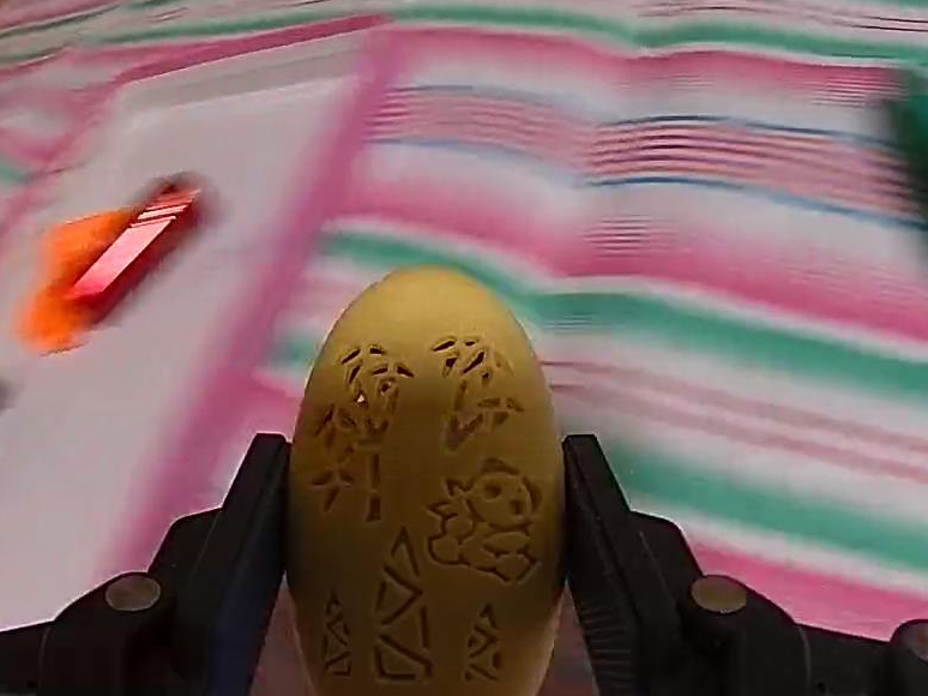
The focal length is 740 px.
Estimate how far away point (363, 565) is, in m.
0.093
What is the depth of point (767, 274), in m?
0.199
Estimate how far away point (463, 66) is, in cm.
31.2
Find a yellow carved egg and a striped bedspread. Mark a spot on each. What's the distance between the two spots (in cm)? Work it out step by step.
Yellow carved egg: at (428, 471), depth ≈ 9.5 cm
Striped bedspread: at (628, 119), depth ≈ 26.4 cm
Offset across the image ≈ 11.0 cm
Depth offset = 26.4 - 9.5 = 16.9 cm
Straight-line distance = √(offset across the image² + depth offset²) = √(11.0² + 16.9²) = 20.2 cm
